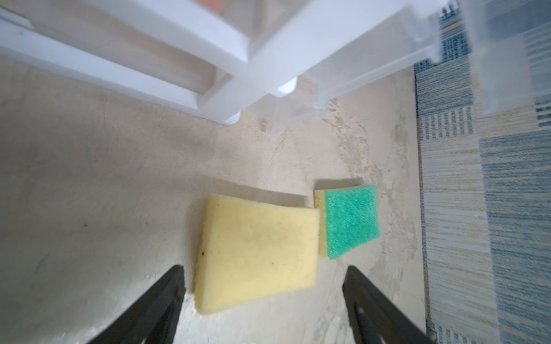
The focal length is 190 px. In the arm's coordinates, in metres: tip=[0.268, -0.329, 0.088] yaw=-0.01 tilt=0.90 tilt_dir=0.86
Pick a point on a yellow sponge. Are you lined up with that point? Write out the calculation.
Yellow sponge: pixel (256, 256)
Going straight down, the gripper lands at: (221, 255)
Error right in the picture ≈ 0.029 m
Error up in the picture ≈ -0.005 m
Picture right, in the arm's axes = (cos(yaw), sin(yaw)) = (cos(-0.01), sin(-0.01)) = (1.000, -0.010)
Picture up, in the arm's axes = (-sin(yaw), cos(yaw)) = (0.010, 1.000)
Move = error right · picture right + error up · picture up = 0.029 · (1.000, -0.010) + (-0.005) · (0.010, 1.000) = (0.029, -0.005) m
New position = tip + move = (0.268, -0.329) + (0.029, -0.005) = (0.297, -0.334) m
Length of the move = √(0.029² + (-0.005)²) = 0.029 m
Lined up (within 0.02 m)? 0.029 ≥ 0.02, so no
